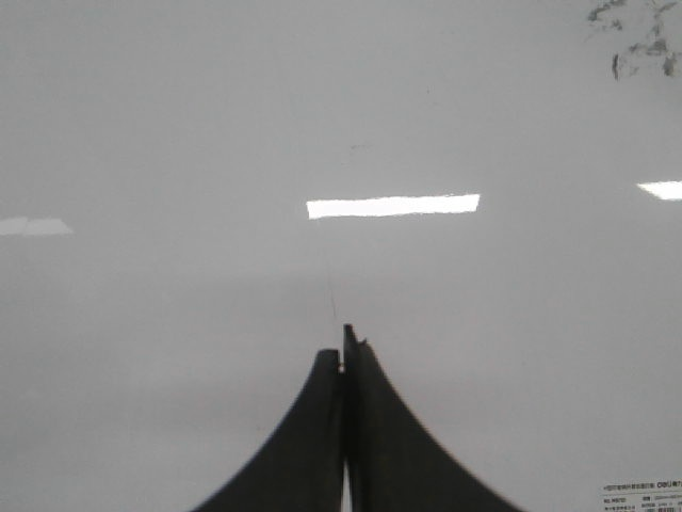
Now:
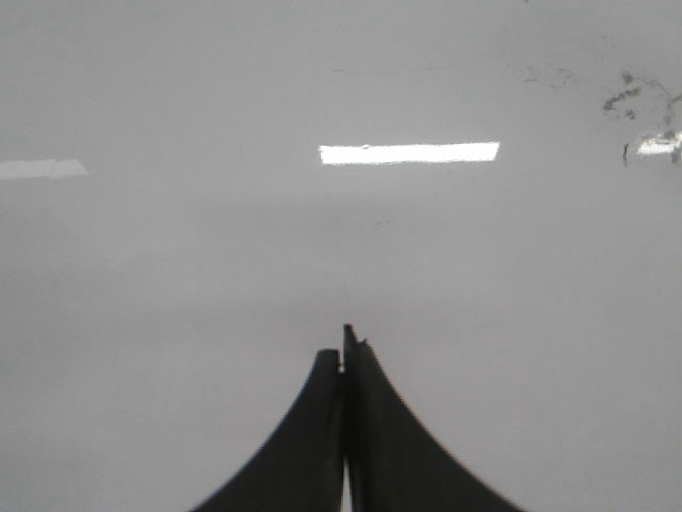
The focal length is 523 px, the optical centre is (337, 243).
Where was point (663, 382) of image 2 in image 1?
[677, 320]
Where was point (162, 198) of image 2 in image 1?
[111, 126]
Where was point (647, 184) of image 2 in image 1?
[641, 97]
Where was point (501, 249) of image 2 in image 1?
[488, 172]
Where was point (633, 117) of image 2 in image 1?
[620, 27]
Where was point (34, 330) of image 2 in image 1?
out of view
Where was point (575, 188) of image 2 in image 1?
[565, 103]
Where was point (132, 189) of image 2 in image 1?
[78, 116]
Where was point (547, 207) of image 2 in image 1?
[535, 125]
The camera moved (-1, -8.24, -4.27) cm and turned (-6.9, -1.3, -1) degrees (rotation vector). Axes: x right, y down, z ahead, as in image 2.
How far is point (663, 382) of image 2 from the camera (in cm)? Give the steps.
Match in image 1: (677, 320)
Lens distortion: small
With the camera's turn undone = (677, 320) rotated by (6.9, 1.3, 1) degrees = (689, 263)
Disparity in y = 263 - 382 = -119 px
Pixels from centre = 263 - 243 = 20 px
Depth = (focal length * move down - pixels from centre * move ahead) / disparity = (523 * (-8.24) - 20 * (-4.27)) / (-119) = (-4309.52 - (-85.4)) / (-119) = -4224.12 / (-119) = 35.5 cm
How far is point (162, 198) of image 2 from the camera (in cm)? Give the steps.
Match in image 1: (111, 126)
Lens distortion: small
With the camera's turn undone = (111, 126) rotated by (6.9, 1.3, 1) degrees = (120, 55)
Disparity in y = 55 - 198 = -143 px
Pixels from centre = 55 - 243 = -188 px
Depth = (focal length * move down - pixels from centre * move ahead) / disparity = (523 * (-8.24) - (-188) * (-4.27)) / (-143) = (-4309.52 - 802.76) / (-143) = -5112.28 / (-143) = 35.8 cm
